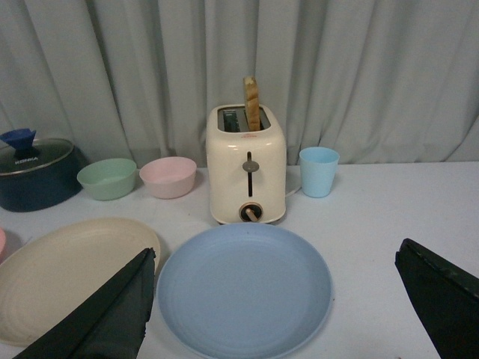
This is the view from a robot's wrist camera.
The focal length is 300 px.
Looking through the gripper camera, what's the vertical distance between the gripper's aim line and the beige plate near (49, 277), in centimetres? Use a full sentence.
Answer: The gripper's vertical error to the beige plate near (49, 277), expressed in its own frame, is 26.1cm down.
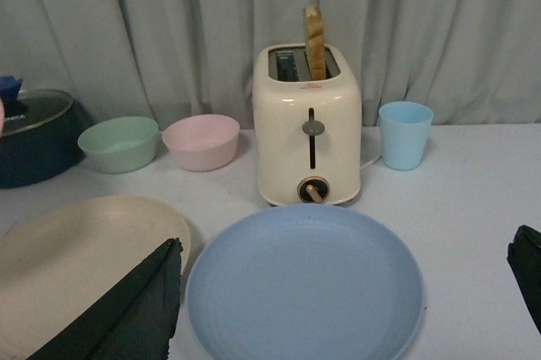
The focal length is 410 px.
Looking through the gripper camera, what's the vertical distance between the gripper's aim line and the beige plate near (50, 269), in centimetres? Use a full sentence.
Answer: The gripper's vertical error to the beige plate near (50, 269), expressed in its own frame, is 26.1cm down.
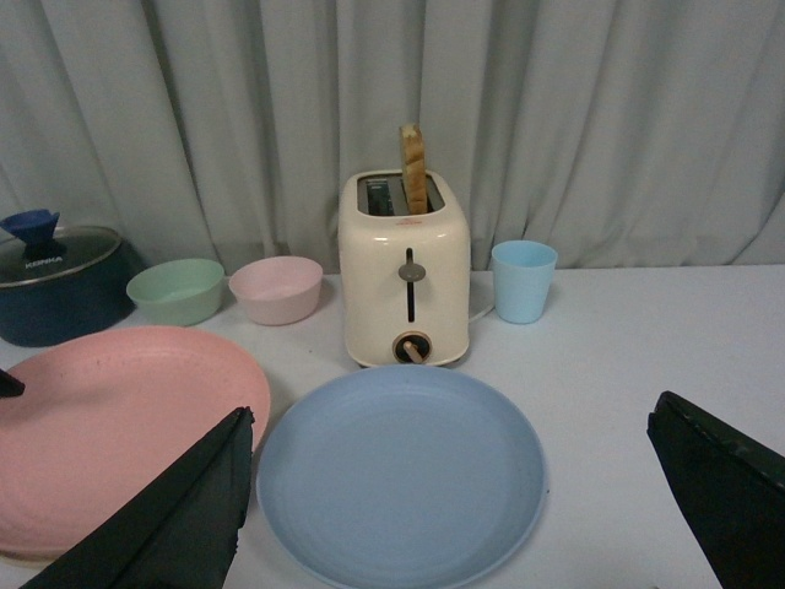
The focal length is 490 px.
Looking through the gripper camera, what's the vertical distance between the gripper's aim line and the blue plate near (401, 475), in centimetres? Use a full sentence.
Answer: The gripper's vertical error to the blue plate near (401, 475), expressed in its own frame, is 25.4cm down.
